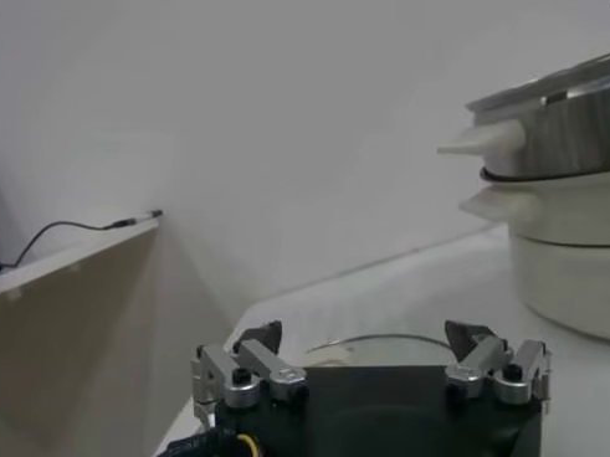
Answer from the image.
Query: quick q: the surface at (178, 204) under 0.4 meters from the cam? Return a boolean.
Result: False
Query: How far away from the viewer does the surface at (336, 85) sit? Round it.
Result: 0.68 meters.
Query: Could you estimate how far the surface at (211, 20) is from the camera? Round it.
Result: 0.69 meters.
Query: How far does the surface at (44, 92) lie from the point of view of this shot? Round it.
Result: 0.77 meters.
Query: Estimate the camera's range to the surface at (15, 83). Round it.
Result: 0.77 meters.
